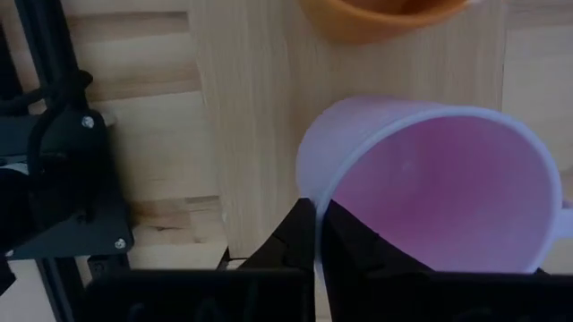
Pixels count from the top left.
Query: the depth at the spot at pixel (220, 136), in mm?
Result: Approx. 206 mm.
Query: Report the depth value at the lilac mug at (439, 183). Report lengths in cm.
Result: Approx. 15.8 cm.
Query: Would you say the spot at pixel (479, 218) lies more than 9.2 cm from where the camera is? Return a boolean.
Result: True
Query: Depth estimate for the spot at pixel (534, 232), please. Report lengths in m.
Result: Approx. 0.115 m.
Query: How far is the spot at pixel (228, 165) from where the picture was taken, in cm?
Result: Approx. 21.1 cm.
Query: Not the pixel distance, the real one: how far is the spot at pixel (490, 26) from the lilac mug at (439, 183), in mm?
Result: Approx. 109 mm.
